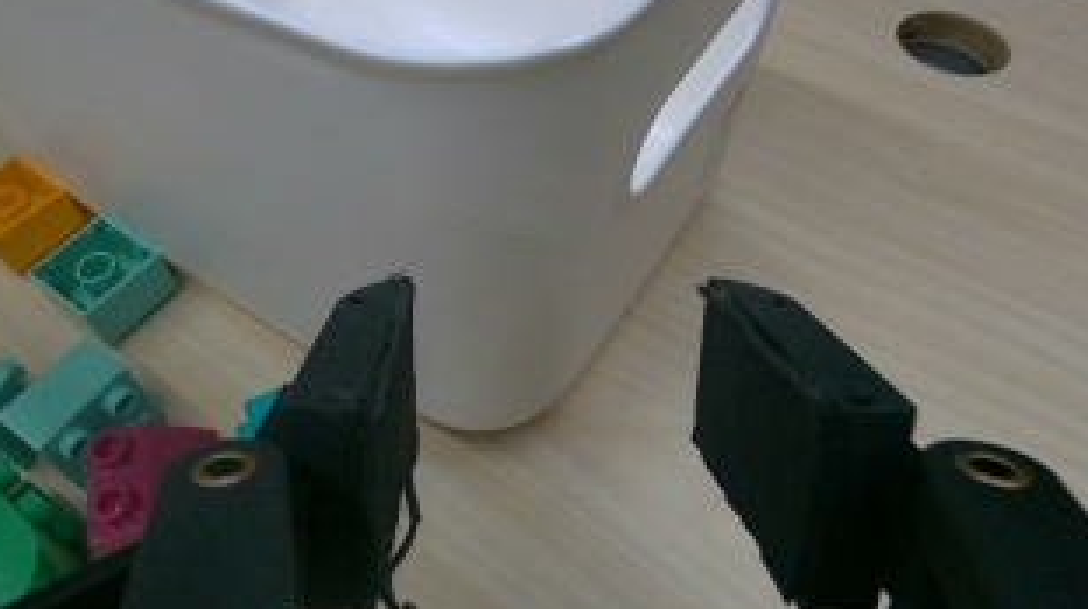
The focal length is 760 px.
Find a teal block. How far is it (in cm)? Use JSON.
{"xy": [103, 278], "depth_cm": 25.1}
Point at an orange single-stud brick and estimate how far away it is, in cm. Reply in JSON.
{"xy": [15, 208], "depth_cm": 27.1}
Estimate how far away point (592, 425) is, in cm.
23.8
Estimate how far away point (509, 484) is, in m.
0.227
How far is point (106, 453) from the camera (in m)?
0.205
